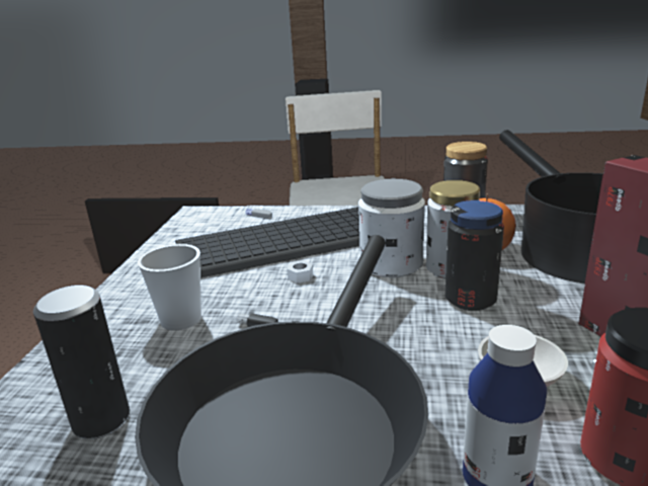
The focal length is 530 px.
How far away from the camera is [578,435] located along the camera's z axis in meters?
0.452

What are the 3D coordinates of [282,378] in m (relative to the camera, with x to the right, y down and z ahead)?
(-0.042, 0.136, 0.532)

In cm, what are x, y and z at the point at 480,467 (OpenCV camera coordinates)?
(11.4, 16.4, 39.1)

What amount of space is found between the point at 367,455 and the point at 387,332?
18.5 cm

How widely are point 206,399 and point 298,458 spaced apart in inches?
4.64

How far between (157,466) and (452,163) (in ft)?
2.032

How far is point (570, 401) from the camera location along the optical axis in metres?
0.490

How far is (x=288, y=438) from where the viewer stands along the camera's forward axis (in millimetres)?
457

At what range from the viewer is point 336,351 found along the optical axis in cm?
53.5

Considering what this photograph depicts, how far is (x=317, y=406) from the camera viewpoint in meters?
0.492

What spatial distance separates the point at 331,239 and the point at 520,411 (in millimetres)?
479

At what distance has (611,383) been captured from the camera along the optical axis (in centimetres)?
38.1

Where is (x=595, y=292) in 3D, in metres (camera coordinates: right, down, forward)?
(0.286, 0.052, 0.568)

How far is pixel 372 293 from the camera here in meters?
0.686

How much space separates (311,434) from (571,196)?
0.557 m

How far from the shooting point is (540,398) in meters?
0.363

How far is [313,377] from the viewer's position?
1.744ft
